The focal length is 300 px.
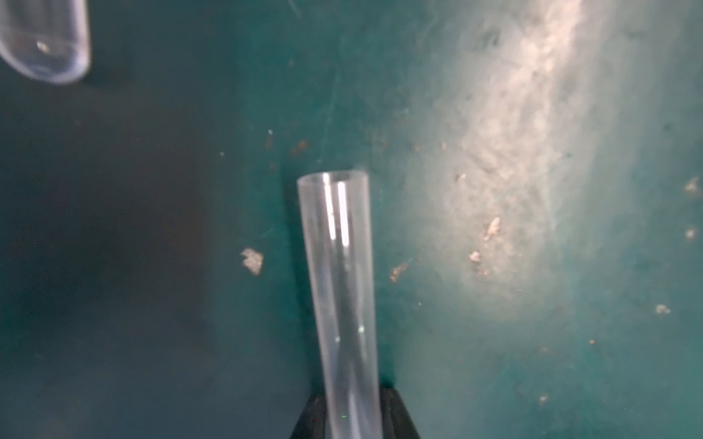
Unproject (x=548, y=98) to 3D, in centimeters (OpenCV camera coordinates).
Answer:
(4.4, -2.5, 6.6)

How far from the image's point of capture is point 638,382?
0.09m

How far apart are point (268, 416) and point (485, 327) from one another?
0.07 metres

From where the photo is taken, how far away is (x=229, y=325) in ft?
0.28

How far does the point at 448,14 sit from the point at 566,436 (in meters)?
0.12

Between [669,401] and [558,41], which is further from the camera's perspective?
[669,401]

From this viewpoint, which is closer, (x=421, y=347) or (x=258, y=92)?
(x=258, y=92)

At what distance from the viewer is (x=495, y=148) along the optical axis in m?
0.07

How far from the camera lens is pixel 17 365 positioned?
8.8 cm

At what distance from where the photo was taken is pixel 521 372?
0.294 feet

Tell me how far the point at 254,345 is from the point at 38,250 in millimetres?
60

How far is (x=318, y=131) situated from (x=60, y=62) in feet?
0.18

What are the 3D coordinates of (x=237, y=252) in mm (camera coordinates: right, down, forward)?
(-29, 8, 77)

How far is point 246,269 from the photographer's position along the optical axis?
79 mm

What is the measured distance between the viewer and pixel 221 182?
7.2cm

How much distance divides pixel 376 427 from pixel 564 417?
0.06 metres

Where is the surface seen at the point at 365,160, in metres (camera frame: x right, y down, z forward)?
(0.003, -0.013, 0.070)

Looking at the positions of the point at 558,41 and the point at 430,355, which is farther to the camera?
the point at 430,355

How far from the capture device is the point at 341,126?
68mm

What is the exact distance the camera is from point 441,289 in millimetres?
81
